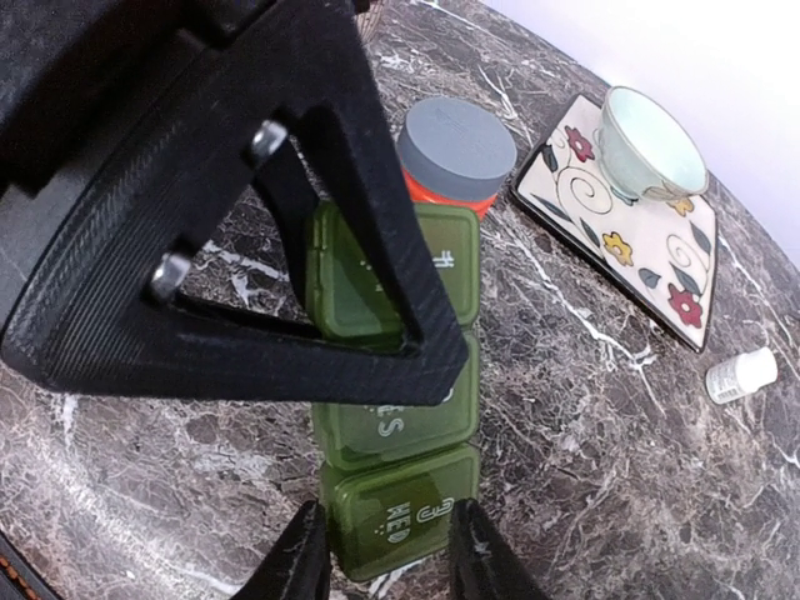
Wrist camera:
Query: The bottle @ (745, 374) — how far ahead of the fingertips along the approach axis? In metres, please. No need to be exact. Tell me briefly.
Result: Looking down the gripper's axis, the fingertips are behind the bottle @ (745, 374) by 0.14 m.
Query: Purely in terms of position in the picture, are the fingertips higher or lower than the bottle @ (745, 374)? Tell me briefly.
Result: In the picture, the fingertips appear lower than the bottle @ (745, 374).
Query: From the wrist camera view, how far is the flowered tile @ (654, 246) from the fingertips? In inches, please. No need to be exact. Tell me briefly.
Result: The distance from the fingertips to the flowered tile @ (654, 246) is 14 in.
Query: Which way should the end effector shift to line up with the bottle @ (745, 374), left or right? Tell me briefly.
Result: The bottle @ (745, 374) is positioned to the gripper's right.
